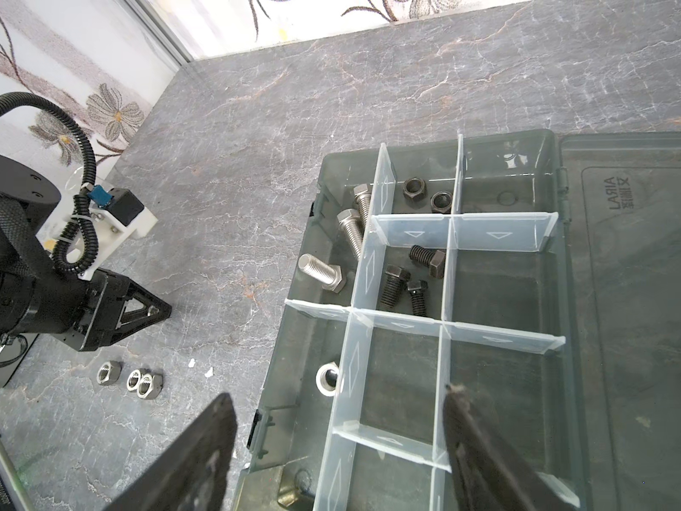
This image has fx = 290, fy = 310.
depth difference (the point at (200, 383) farther than the point at (671, 475))	13.8 centimeters.
camera range to the point at (24, 78)	48.1 centimeters.
range to the point at (333, 481)	18.8 centimeters.
point-to-point distance the point at (200, 383)–the lone nut seen at (327, 381)	15.1 centimeters.
the point at (600, 73) distance from viewpoint	26.9 centimeters.
